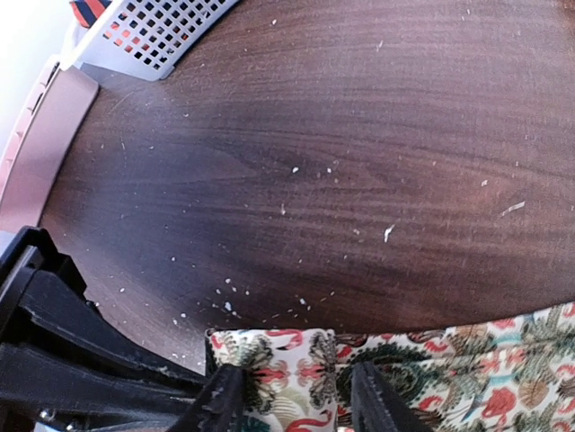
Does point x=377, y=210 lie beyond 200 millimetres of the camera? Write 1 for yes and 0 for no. 0
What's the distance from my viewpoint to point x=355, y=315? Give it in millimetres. 141 millimetres
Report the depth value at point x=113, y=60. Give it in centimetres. 22.4 centimetres
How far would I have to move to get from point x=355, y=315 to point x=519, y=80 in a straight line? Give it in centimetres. 15.8 centimetres
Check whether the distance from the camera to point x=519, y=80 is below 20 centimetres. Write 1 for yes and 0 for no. 1
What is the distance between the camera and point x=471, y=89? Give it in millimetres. 140 millimetres
